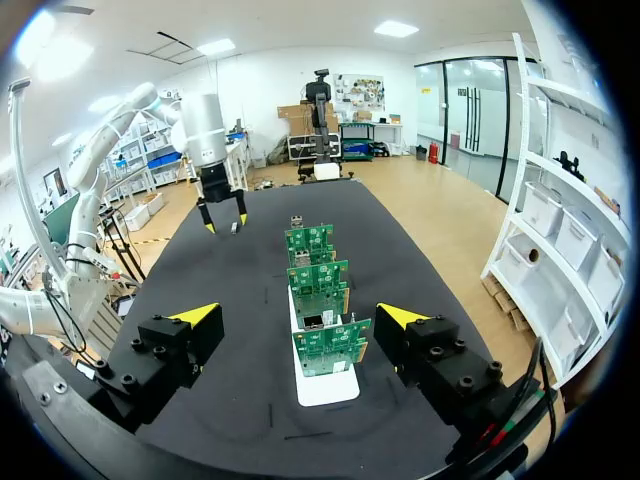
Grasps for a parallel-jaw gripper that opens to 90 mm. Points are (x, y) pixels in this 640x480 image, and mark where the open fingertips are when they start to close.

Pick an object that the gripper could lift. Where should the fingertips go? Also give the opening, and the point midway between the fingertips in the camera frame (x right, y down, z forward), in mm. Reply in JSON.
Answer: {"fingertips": [[286, 356], [375, 331]], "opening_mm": 83, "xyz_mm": [22, 98, 167]}

